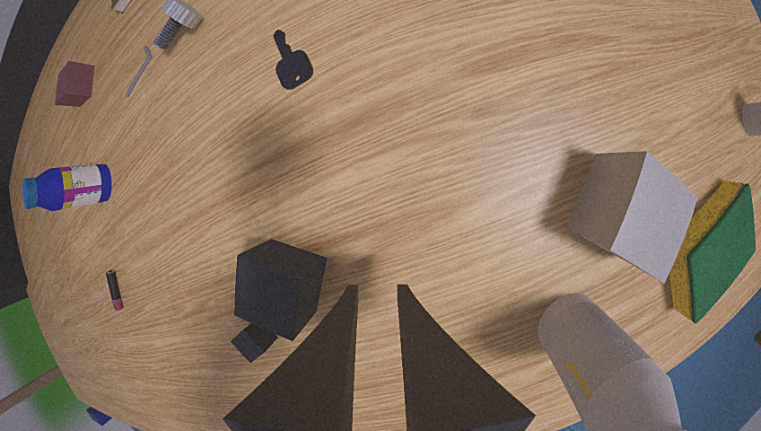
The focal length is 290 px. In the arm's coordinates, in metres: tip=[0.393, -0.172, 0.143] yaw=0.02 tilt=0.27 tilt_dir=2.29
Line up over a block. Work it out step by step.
Block: at (278, 287)
Going straight down, the gripper lands at: (390, 260)
Error right in the image: about -0.056 m
Error up in the image: about -0.006 m
Image right, in the arm's axes = (cos(yaw), sin(yaw)) = (cos(0.02), sin(0.02)) = (1.000, 0.020)
Image up, in the arm's axes = (-sin(yaw), cos(yaw)) = (-0.020, 1.000)
Move = error right * image right + error up * image up = -0.056 * (1.000, 0.020) + (-0.006) * (-0.020, 1.000) = (-0.056, -0.007) m
New position = tip + move = (0.393, -0.172) + (-0.056, -0.007) = (0.337, -0.179) m
Distance to move = sqrt((-0.056)^2 + (-0.007)^2) = 0.056 m
Lined up before moving (within 0.02 m)? 0.056 >= 0.02, so no
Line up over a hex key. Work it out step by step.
Hex key: at (140, 71)
Going straight down, the gripper lands at: (390, 260)
Error right in the image: about -0.245 m
Error up in the image: about 0.168 m
Image right, in the arm's axes = (cos(yaw), sin(yaw)) = (cos(0.02), sin(0.02)) = (1.000, 0.020)
Image up, in the arm's axes = (-sin(yaw), cos(yaw)) = (-0.020, 1.000)
Move = error right * image right + error up * image up = -0.245 * (1.000, 0.020) + 0.168 * (-0.020, 1.000) = (-0.248, 0.163) m
New position = tip + move = (0.393, -0.172) + (-0.248, 0.163) = (0.145, -0.009) m
Distance to move = sqrt((-0.248)^2 + 0.163^2) = 0.297 m
Lined up before moving (within 0.02 m)? 0.297 >= 0.02, so no
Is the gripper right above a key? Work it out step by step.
Key: at (292, 64)
Going straight down, the gripper lands at: (390, 260)
Error right in the image: about -0.064 m
Error up in the image: about 0.129 m
Image right, in the arm's axes = (cos(yaw), sin(yaw)) = (cos(0.02), sin(0.02)) = (1.000, 0.020)
Image up, in the arm's axes = (-sin(yaw), cos(yaw)) = (-0.020, 1.000)
Move = error right * image right + error up * image up = -0.064 * (1.000, 0.020) + 0.129 * (-0.020, 1.000) = (-0.067, 0.128) m
New position = tip + move = (0.393, -0.172) + (-0.067, 0.128) = (0.326, -0.044) m
Distance to move = sqrt((-0.067)^2 + 0.128^2) = 0.144 m
Lined up (within 0.02 m)? 0.144 >= 0.02, so no
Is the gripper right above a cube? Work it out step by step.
Cube: at (253, 341)
Going straight down, the gripper lands at: (390, 260)
Error right in the image: about -0.097 m
Error up in the image: about -0.064 m
Image right, in the arm's axes = (cos(yaw), sin(yaw)) = (cos(0.02), sin(0.02)) = (1.000, 0.020)
Image up, in the arm's axes = (-sin(yaw), cos(yaw)) = (-0.020, 1.000)
Move = error right * image right + error up * image up = -0.097 * (1.000, 0.020) + (-0.064) * (-0.020, 1.000) = (-0.096, -0.066) m
New position = tip + move = (0.393, -0.172) + (-0.096, -0.066) = (0.297, -0.238) m
Distance to move = sqrt((-0.096)^2 + (-0.066)^2) = 0.116 m
Lined up (within 0.02 m)? 0.116 >= 0.02, so no
